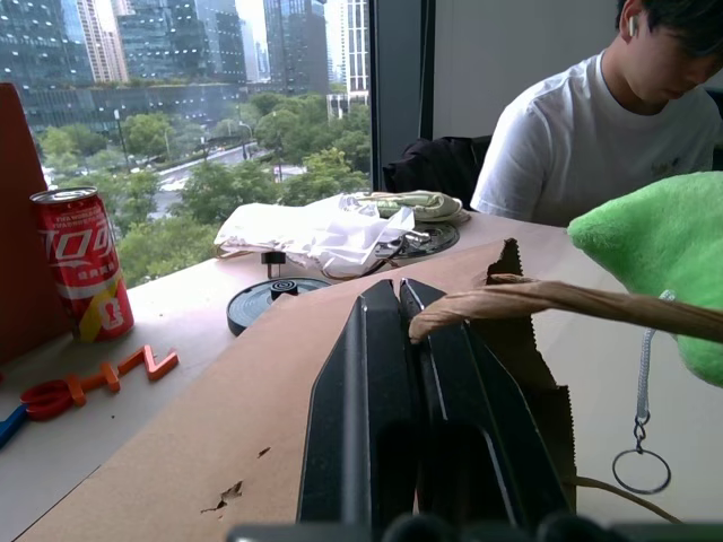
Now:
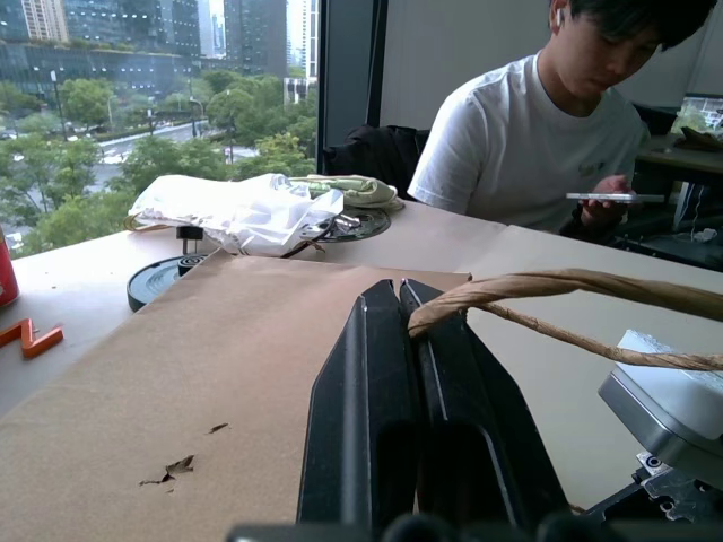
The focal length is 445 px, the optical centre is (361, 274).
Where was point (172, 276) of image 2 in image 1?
[265, 299]
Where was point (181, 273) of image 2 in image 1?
[273, 297]
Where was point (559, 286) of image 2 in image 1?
on the gripper
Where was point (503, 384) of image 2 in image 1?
on the gripper
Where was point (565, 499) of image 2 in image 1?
on the gripper
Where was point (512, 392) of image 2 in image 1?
on the gripper
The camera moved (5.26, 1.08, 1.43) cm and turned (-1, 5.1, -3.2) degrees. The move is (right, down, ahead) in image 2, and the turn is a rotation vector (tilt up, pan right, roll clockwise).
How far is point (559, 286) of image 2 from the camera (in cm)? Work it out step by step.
Match in image 1: it moves with the camera, so can't triangulate
Estimated depth ≈ 7.1 cm
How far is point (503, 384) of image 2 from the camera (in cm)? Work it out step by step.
Match in image 1: it moves with the camera, so can't triangulate
Estimated depth ≈ 6.6 cm
